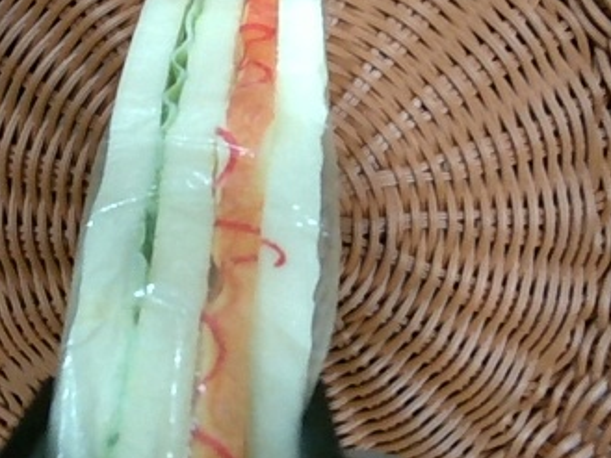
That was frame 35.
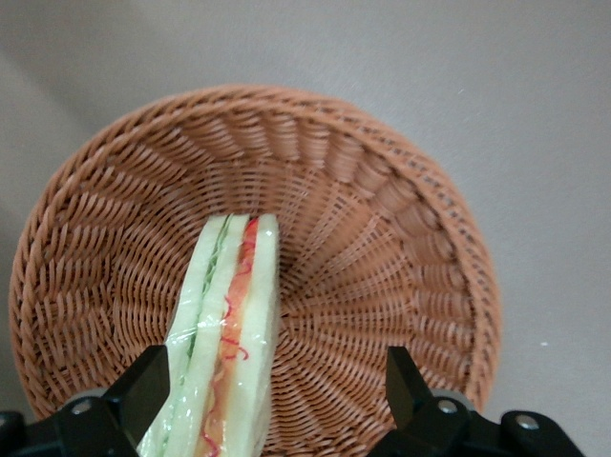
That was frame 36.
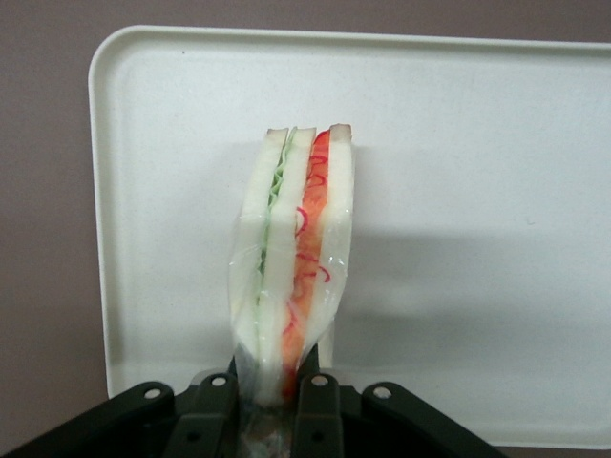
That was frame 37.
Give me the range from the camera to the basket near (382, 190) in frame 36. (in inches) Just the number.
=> 9.0
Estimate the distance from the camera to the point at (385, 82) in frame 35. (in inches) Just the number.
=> 8.5
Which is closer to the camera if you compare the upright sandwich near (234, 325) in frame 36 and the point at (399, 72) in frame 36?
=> upright sandwich near (234, 325) in frame 36
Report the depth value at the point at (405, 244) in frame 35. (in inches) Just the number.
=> 9.0
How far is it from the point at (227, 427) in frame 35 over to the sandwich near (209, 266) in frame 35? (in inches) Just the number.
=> 1.2
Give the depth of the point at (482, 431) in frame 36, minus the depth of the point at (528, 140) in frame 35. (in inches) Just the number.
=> -4.7
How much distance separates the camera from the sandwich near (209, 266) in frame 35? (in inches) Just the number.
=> 5.7
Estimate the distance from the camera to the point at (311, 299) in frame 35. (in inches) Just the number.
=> 5.8
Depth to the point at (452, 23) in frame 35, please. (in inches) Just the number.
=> 8.4
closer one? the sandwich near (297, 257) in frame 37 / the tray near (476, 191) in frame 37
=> sandwich
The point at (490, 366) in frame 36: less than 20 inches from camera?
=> Yes.
